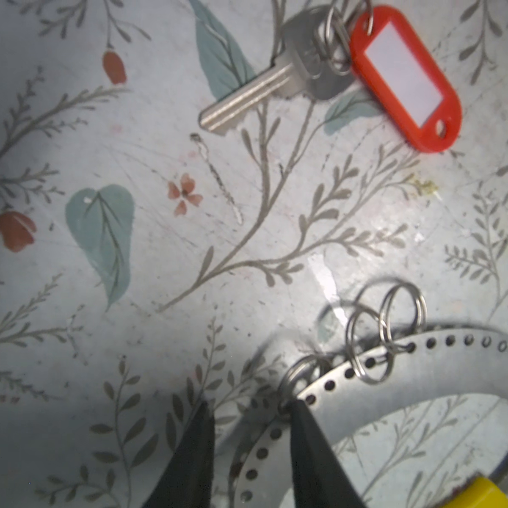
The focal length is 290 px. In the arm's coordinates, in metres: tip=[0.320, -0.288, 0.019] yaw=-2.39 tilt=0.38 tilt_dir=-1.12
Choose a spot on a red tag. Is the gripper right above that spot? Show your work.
Red tag: at (404, 79)
Spot straight below the gripper: (247, 406)
Offset right in the picture ≈ 0.050 m
Offset up in the picture ≈ 0.104 m
Picture right, in the arm's axes = (cos(yaw), sin(yaw)) = (cos(-2.39), sin(-2.39)) = (-0.731, -0.683)
Picture up, in the arm's axes = (-sin(yaw), cos(yaw)) = (0.683, -0.731)
Move = offset right × picture right + offset up × picture up = 0.050 × (-0.731, -0.683) + 0.104 × (0.683, -0.731) = (0.034, -0.110) m
Target = tip + move = (0.320, -0.288) + (0.034, -0.110) = (0.354, -0.398) m
Length of the move = √(0.034² + (-0.110)²) = 0.115 m
Lined up (within 0.02 m)? 0.115 ≥ 0.02, so no
